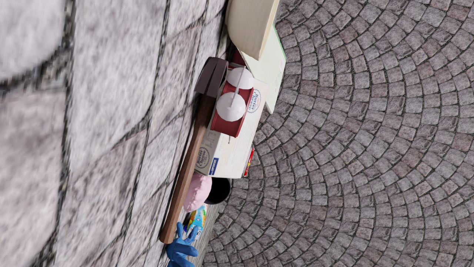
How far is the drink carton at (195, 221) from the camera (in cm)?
89.8
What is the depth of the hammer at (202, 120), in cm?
56.9
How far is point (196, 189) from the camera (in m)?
0.656
